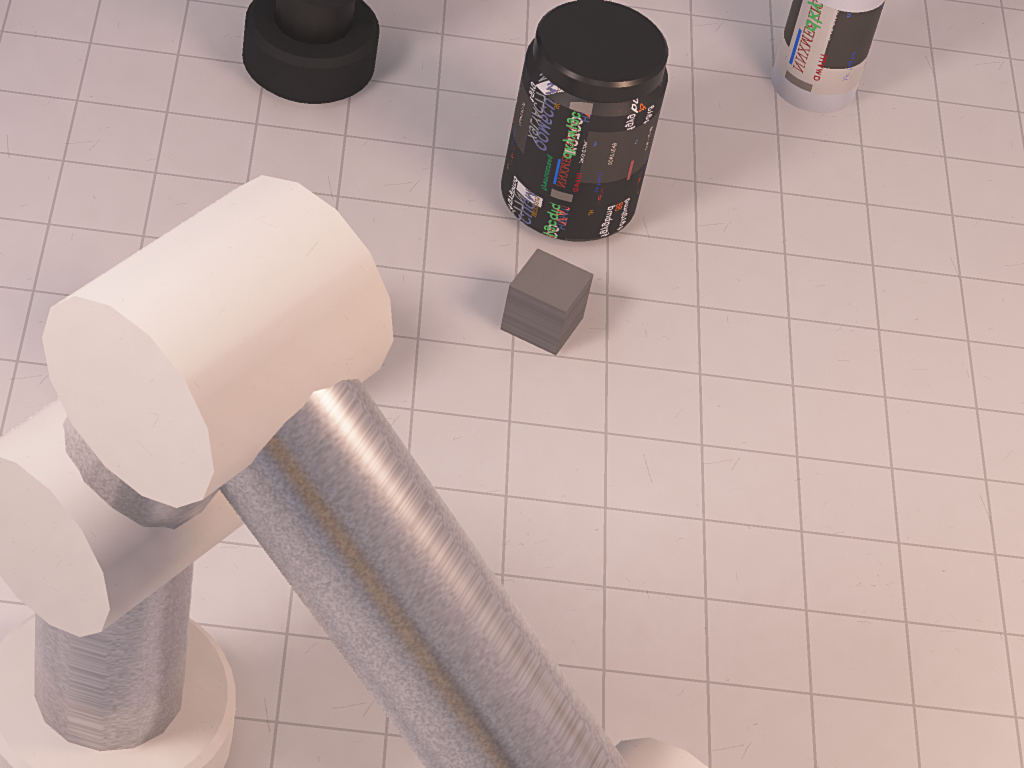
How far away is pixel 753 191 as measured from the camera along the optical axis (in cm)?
149.1

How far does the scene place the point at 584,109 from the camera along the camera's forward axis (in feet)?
4.467

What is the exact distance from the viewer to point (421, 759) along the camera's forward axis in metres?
0.989

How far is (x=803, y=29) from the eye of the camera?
59.56 inches

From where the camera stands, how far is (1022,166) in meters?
1.543

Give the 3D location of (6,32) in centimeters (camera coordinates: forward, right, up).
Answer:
(149.0, -30.0, 20.9)

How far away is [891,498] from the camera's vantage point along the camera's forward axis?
4.401ft

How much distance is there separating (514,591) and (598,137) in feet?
0.879

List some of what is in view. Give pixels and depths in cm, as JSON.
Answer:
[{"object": "cube", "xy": [546, 301], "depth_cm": 135.4}]

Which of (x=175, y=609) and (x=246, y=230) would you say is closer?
(x=246, y=230)

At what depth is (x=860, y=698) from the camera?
1.248m

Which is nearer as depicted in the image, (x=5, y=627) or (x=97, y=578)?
(x=97, y=578)

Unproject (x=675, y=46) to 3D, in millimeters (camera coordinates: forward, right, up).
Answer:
(1573, 102, 211)

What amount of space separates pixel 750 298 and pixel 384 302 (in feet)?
1.752

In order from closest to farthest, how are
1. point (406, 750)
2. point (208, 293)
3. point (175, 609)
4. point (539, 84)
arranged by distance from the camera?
point (208, 293) < point (175, 609) < point (406, 750) < point (539, 84)

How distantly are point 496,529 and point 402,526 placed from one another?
0.351 m

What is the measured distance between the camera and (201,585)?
1236mm

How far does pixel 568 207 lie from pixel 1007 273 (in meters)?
0.269
